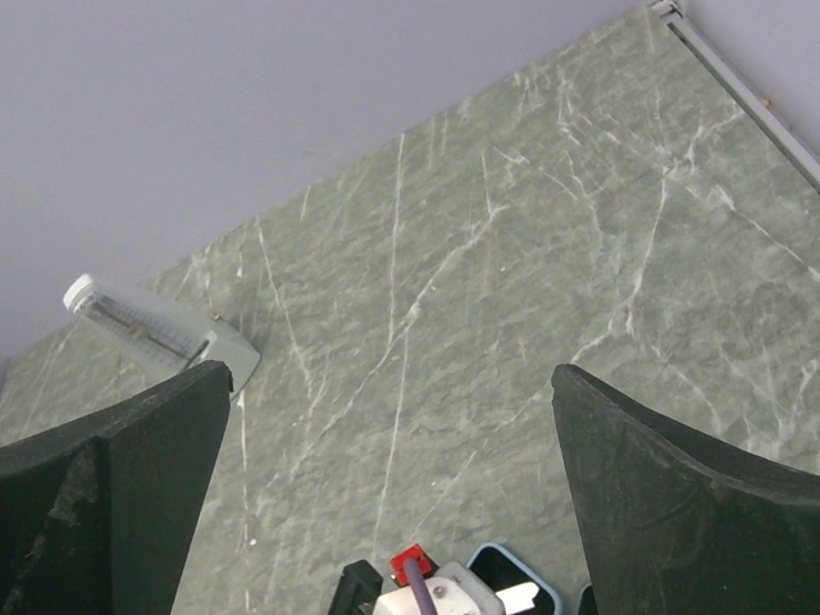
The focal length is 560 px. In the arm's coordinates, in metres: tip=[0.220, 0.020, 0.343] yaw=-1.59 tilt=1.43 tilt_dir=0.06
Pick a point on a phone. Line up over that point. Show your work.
Phone: at (495, 564)
Going straight down, the gripper lands at: (617, 541)
Gap right in the image ≈ -0.094 m
Gap up in the image ≈ -0.012 m
Image right, in the arm's axes = (cos(yaw), sin(yaw)) = (cos(-1.59), sin(-1.59)) = (-0.019, -1.000)
Image up, in the arm's axes = (-sin(yaw), cos(yaw)) = (1.000, -0.019)
Move = gap right × image right + gap up × image up = -0.094 × (-0.019, -1.000) + (-0.012) × (1.000, -0.019) = (-0.010, 0.094) m
Target = tip + move = (0.220, 0.020) + (-0.010, 0.094) = (0.210, 0.114) m
Length of the move = √((-0.010)² + 0.094²) = 0.095 m
Lined up before moving (within 0.02 m)? 0.095 ≥ 0.02, so no
